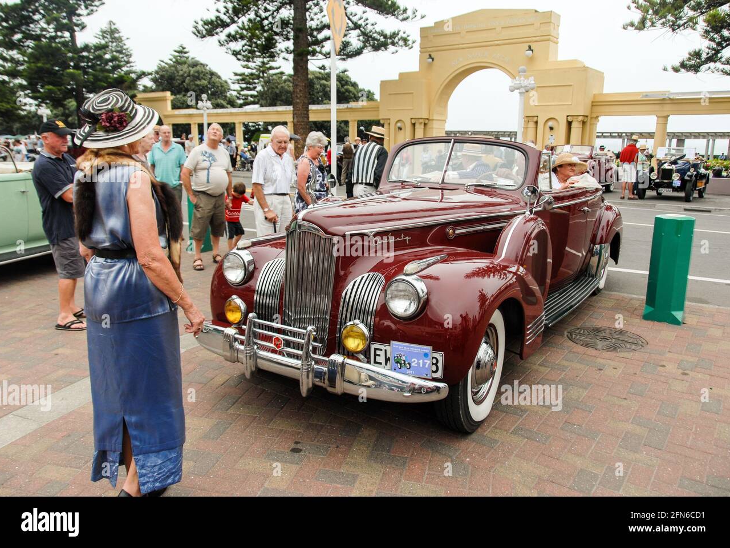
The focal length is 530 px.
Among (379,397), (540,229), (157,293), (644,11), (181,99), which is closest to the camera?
(157,293)

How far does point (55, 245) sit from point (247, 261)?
250 centimetres

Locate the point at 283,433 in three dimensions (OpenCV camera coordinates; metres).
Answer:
(-0.50, 0.98, 3.27)

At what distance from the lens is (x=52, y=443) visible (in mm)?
3109

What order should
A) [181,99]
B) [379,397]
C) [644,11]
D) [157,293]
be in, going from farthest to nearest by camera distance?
[181,99], [644,11], [379,397], [157,293]

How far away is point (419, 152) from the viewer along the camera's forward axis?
497 centimetres

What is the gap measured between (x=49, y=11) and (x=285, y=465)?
131 ft

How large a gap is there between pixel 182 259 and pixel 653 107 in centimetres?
2373

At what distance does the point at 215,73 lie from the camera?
177ft

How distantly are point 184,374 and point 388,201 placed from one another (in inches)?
80.4

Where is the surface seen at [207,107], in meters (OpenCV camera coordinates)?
(-8.22, -8.70, 27.65)

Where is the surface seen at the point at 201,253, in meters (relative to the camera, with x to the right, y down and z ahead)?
(-2.42, -0.30, 7.83)

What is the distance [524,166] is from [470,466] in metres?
2.71

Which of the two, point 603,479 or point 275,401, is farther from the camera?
point 275,401

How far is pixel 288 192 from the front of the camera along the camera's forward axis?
6392mm

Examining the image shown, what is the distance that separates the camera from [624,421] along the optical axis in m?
3.44

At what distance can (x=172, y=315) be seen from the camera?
8.18ft

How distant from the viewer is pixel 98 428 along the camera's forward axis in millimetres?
2492

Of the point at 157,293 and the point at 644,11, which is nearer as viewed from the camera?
the point at 157,293

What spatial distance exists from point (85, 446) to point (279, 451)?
1.14 metres

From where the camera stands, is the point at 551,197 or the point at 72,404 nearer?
the point at 72,404

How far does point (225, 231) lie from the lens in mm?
8922

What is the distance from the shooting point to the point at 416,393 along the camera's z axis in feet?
9.11
